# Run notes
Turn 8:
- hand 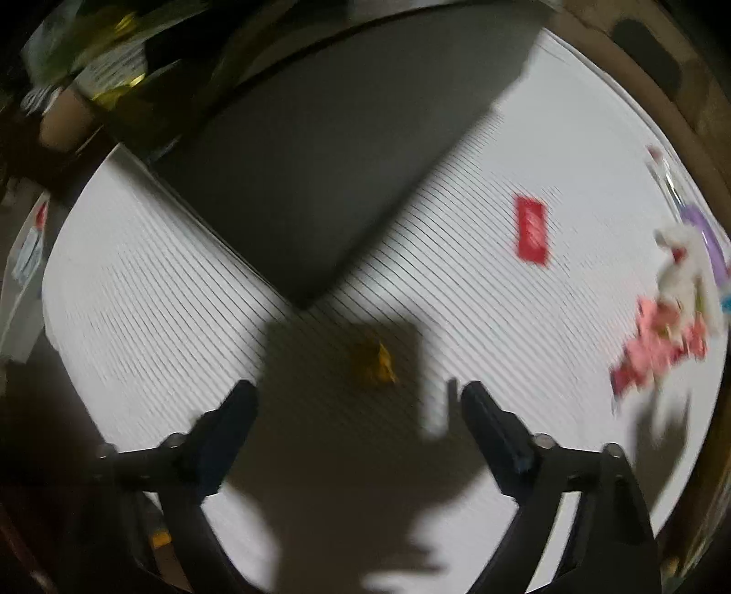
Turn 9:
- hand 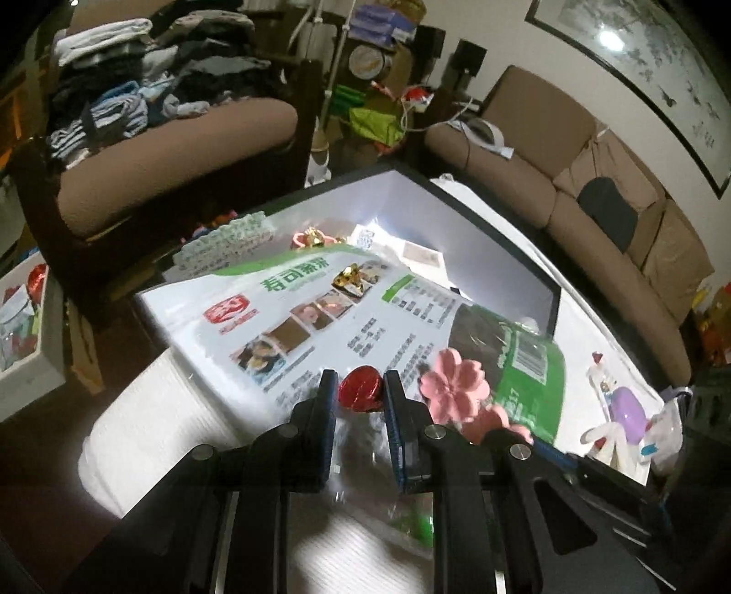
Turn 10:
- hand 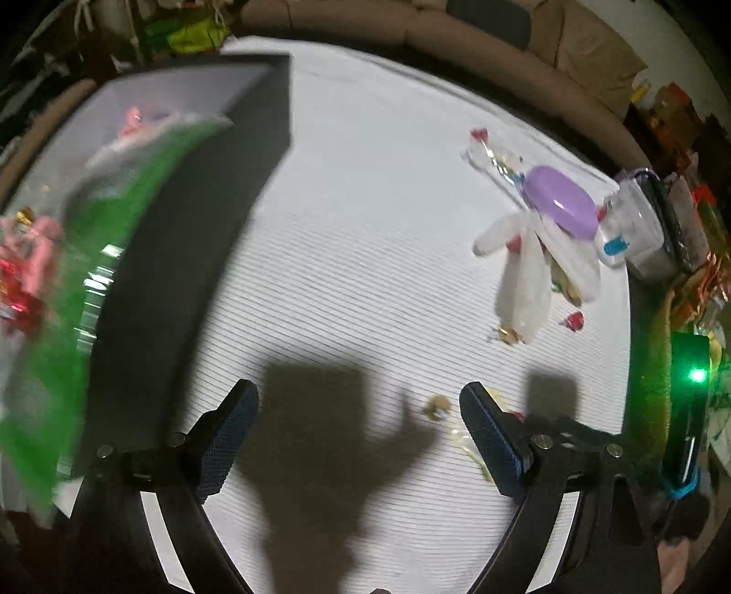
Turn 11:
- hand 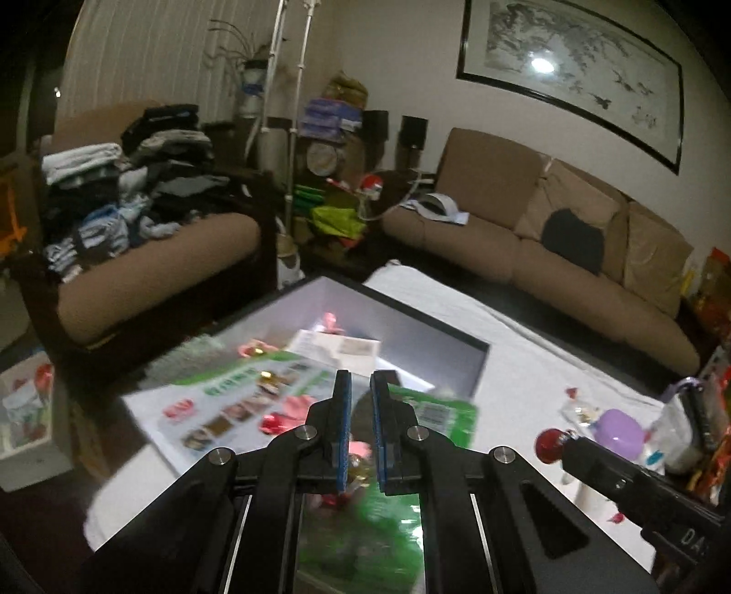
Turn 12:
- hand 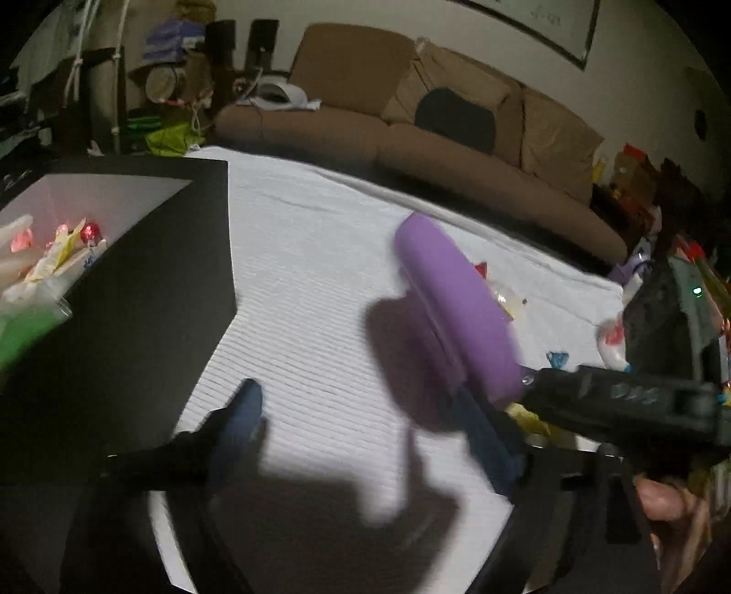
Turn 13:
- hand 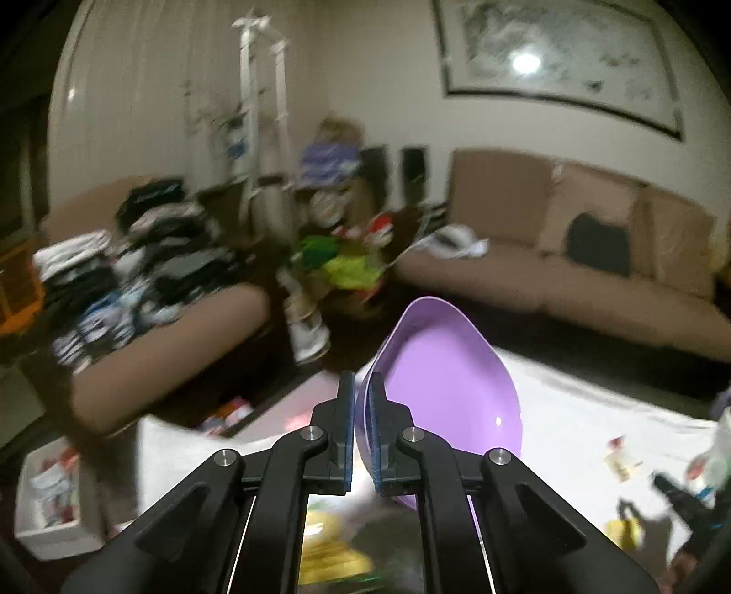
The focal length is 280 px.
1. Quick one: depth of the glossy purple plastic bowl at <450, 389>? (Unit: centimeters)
17.6
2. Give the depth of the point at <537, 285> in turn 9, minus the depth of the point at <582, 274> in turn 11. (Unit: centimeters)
-70.6
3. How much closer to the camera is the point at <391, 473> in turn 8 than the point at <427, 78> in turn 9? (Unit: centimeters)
128.5
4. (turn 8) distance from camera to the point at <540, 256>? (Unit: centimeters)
14.8
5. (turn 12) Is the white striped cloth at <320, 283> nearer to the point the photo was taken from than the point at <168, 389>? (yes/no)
no
